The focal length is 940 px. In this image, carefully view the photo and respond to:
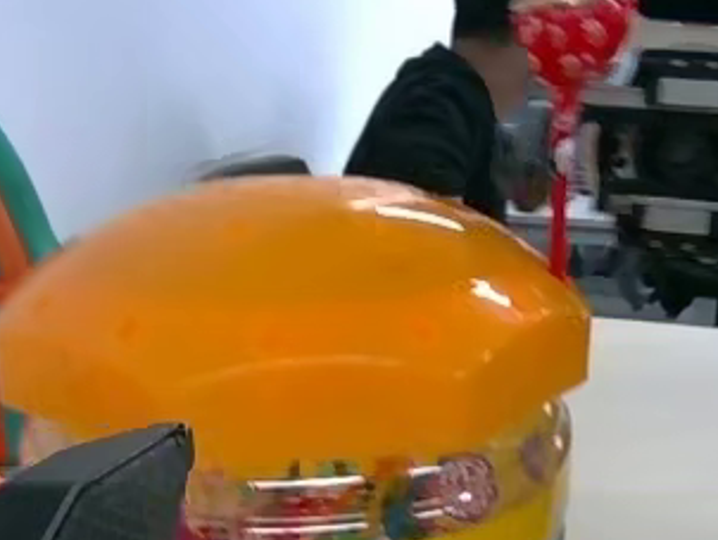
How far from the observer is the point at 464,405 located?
165 mm

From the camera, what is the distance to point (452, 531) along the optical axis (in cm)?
16.8

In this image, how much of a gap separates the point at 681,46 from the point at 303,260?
0.161 m

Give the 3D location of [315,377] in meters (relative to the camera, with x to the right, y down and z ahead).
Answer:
(-0.007, 0.018, 0.158)

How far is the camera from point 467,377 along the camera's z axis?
165 millimetres

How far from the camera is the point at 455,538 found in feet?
0.551

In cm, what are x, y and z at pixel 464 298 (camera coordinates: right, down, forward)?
(2.0, 0.5, 17.3)

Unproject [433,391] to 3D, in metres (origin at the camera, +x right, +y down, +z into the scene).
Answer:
(0.013, 0.021, 0.163)

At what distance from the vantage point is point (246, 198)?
20.1cm

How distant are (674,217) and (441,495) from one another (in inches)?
6.00

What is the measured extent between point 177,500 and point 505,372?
0.287 feet

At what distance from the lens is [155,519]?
0.087 m

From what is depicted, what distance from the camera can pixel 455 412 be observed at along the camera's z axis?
0.165 meters

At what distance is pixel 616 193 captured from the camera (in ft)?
0.912

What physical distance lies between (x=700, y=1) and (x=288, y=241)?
16.9 cm

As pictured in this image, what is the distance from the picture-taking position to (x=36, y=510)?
7.2 centimetres
